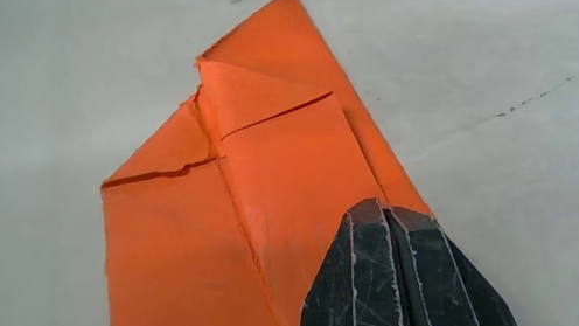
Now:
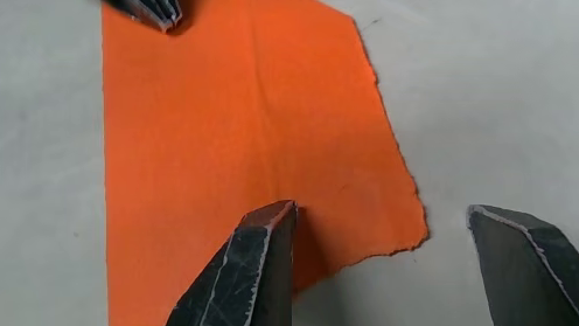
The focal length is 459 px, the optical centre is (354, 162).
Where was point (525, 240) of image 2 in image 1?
on the gripper
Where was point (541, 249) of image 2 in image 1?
on the gripper
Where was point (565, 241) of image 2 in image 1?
on the gripper
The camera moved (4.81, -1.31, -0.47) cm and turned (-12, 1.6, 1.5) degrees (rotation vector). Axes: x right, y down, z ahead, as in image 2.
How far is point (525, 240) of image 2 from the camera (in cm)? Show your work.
In image 1: it moves with the camera, so can't triangulate
Estimated depth ≈ 7.6 cm
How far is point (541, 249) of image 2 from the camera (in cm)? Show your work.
In image 1: it moves with the camera, so can't triangulate
Estimated depth ≈ 7.3 cm
